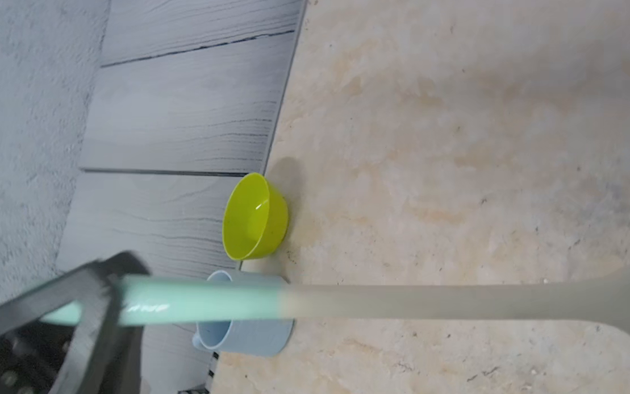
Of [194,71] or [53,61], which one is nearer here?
[53,61]

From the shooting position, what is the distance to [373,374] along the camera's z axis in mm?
362

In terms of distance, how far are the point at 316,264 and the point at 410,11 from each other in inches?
11.57

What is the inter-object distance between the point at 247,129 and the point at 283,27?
164mm

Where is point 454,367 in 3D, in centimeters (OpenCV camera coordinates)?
(12.0, 13.7, 30.3)

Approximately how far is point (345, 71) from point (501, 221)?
0.976 feet

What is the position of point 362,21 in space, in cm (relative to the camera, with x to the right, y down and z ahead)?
(6.4, -20.5, 52.8)

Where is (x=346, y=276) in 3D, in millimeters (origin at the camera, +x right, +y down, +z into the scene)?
(36, 86, 424)

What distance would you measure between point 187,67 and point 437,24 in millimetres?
361

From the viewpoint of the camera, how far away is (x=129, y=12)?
0.569 meters

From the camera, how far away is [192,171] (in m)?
0.627

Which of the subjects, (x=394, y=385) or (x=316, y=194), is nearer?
(x=394, y=385)

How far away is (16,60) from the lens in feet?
1.686

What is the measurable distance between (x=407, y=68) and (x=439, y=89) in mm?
56

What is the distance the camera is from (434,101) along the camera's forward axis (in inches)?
15.87

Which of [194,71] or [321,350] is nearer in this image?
[321,350]

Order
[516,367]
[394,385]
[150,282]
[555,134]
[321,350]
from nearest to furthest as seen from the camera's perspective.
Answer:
[150,282] < [516,367] < [555,134] < [394,385] < [321,350]

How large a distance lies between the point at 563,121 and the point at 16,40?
0.596 m

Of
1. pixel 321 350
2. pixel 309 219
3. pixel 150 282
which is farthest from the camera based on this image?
pixel 309 219

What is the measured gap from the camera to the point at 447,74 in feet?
1.315

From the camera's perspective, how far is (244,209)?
566 millimetres

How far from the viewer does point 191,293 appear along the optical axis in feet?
0.441

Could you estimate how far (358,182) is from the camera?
452 millimetres
